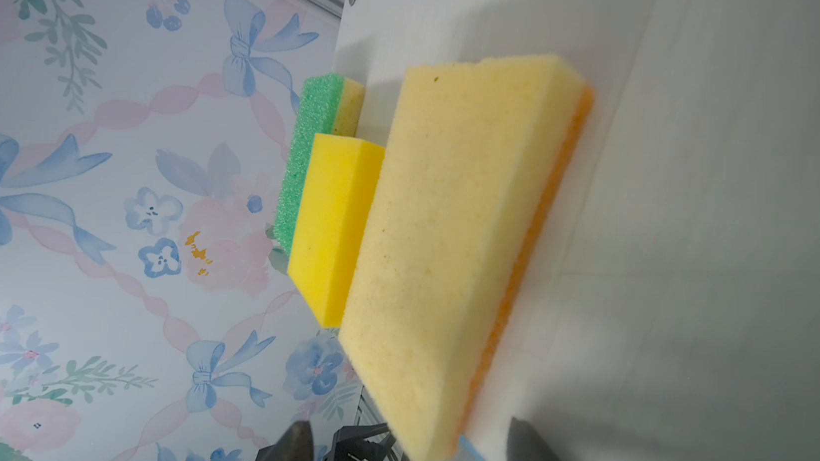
Q: Someone says the green scourer seen at <330, 105> is nearer to the camera than the orange underside seen at <586, 101>. Are they right?
A: No
Q: To pass between the green scourer seen at <330, 105> and the orange underside seen at <586, 101> without going around either, which side of the orange underside seen at <586, 101> should the fingers skim past, left or right?
A: Left
Q: A gripper sweeps horizontally across the image from the right edge to the left edge. Which does it pass first, the green scourer seen at <330, 105> or the orange underside seen at <586, 101>?
A: The orange underside
